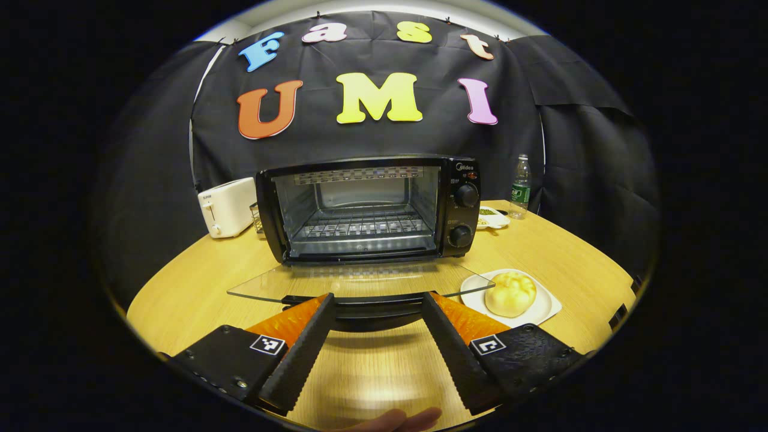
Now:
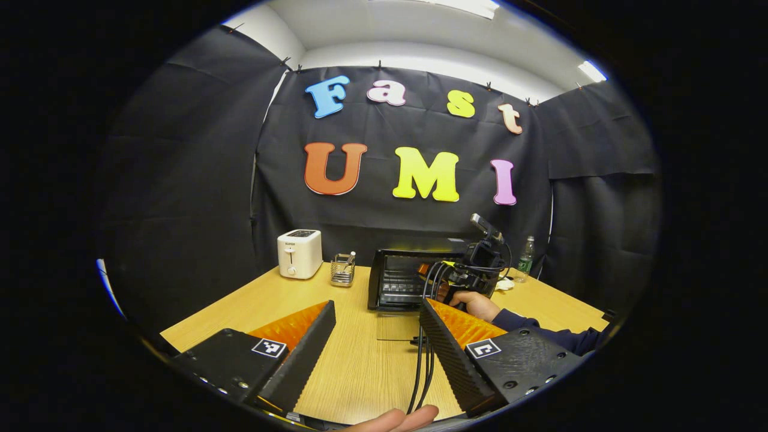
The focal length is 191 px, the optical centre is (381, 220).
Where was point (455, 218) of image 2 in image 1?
[420, 139]
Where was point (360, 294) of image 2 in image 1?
hidden
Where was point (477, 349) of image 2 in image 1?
on the gripper
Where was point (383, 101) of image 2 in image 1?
[320, 40]
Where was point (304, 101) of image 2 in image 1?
[237, 62]
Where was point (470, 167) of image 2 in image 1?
[433, 86]
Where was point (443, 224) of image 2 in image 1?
[406, 146]
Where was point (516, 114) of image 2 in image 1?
[484, 43]
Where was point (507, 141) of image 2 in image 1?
[477, 64]
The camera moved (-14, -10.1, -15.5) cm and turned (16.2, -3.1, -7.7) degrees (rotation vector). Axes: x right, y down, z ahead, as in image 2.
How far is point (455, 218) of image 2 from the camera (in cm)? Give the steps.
Same point in image 1: (420, 139)
Lens distortion: too large to triangulate
Estimated depth ≈ 86.1 cm
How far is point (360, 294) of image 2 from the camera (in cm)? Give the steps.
Same point in image 1: hidden, so can't triangulate
Estimated depth ≈ 50.8 cm
